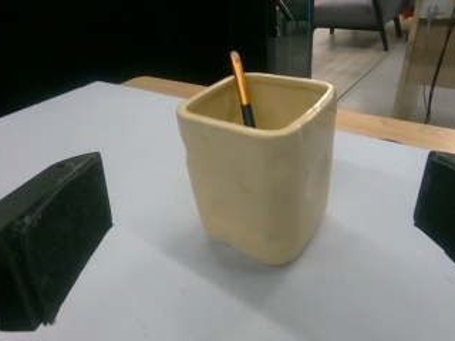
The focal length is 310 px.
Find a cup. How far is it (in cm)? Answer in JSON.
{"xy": [258, 166], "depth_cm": 17.0}
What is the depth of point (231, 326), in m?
0.190
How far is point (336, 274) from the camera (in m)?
0.212
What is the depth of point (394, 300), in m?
0.192
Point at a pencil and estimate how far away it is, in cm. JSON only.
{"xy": [241, 84], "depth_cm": 23.0}
